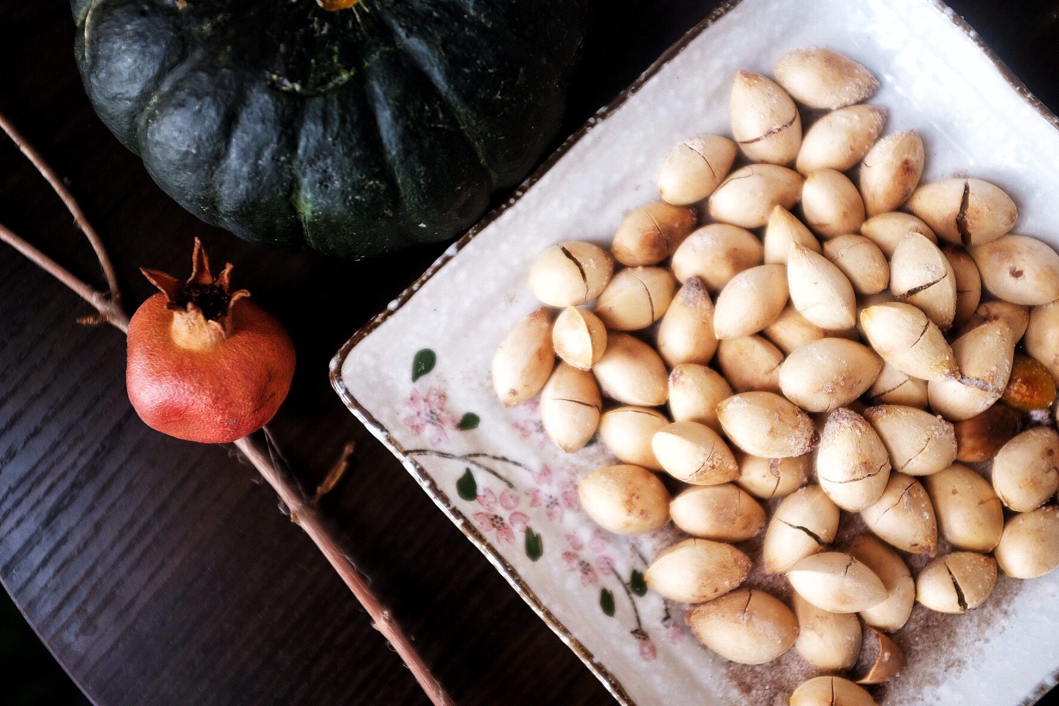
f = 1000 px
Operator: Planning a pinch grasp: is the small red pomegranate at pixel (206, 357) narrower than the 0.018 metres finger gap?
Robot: no
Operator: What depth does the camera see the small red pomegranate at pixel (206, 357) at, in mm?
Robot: 237
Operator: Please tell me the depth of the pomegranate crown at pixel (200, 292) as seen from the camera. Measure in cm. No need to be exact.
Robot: 24
